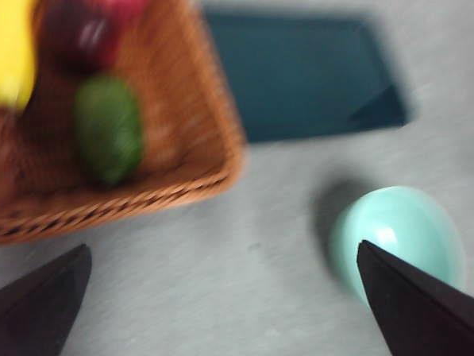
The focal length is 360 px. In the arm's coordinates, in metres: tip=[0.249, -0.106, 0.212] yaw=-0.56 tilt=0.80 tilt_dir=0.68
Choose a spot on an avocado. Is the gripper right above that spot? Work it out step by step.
Avocado: at (109, 129)
Spot straight below the gripper: (151, 288)
Error right in the picture ≈ -0.046 m
Error up in the picture ≈ 0.101 m
Picture right, in the arm's axes = (cos(yaw), sin(yaw)) = (cos(-0.56), sin(-0.56)) = (0.847, -0.531)
Picture up, in the arm's axes = (-sin(yaw), cos(yaw)) = (0.531, 0.847)
Move = error right × picture right + error up × picture up = -0.046 × (0.847, -0.531) + 0.101 × (0.531, 0.847) = (0.015, 0.110) m
Goal = tip + move = (0.249, -0.106) + (0.015, 0.110) = (0.264, 0.004) m
Length of the move = √(0.015² + 0.110²) = 0.111 m
Lined up (within 0.02 m)? 0.111 ≥ 0.02, so no
